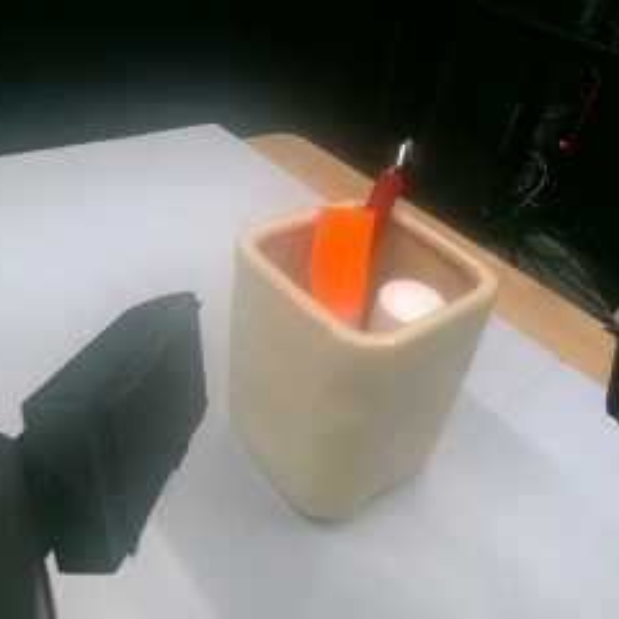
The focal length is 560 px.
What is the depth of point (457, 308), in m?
0.20
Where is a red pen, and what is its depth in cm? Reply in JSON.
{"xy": [388, 181], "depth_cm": 23.4}
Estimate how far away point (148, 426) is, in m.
0.08
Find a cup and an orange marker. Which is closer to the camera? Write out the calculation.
Cup: at (341, 393), depth ≈ 18.5 cm
Orange marker: at (341, 243), depth ≈ 21.5 cm
Comparison: 18.5 < 21.5
Closer: cup
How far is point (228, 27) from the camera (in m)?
1.15
